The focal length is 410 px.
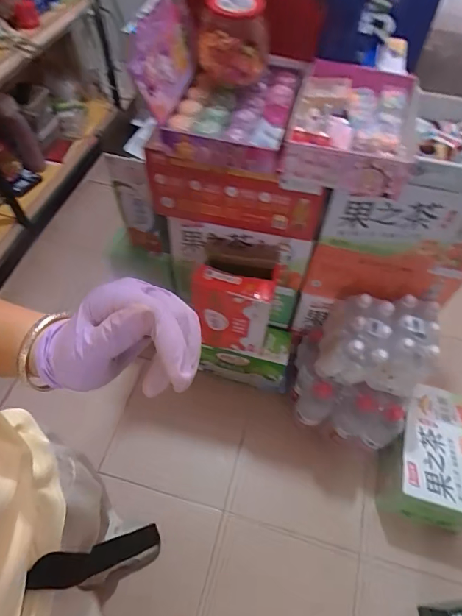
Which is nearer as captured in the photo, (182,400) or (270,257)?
(270,257)

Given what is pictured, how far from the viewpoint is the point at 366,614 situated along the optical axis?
3.509ft

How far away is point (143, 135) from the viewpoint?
1.130 meters

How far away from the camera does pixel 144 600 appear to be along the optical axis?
3.583ft

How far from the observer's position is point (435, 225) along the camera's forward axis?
3.038 ft

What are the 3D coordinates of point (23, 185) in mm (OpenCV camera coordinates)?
(-992, -583, 1957)

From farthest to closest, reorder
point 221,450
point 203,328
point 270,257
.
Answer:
1. point 221,450
2. point 203,328
3. point 270,257

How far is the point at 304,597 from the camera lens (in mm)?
1096

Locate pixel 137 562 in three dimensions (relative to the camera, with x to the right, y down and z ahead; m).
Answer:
(-0.254, 0.696, 1.120)

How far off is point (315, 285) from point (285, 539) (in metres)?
0.740

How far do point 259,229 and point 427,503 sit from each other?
0.842 meters

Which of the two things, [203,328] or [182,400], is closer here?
[203,328]

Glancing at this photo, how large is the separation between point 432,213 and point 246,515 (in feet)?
3.201

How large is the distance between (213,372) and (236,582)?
631 mm

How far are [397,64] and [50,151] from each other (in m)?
1.825

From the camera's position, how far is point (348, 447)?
4.190ft

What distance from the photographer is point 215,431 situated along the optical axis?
138.3cm

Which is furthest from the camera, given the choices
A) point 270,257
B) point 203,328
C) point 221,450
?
point 221,450

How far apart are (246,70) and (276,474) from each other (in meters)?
1.128

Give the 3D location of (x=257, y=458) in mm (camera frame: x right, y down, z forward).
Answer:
(85, 489, 1328)

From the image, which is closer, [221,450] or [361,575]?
[361,575]

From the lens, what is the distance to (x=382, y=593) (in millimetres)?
1106

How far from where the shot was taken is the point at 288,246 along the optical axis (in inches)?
41.69
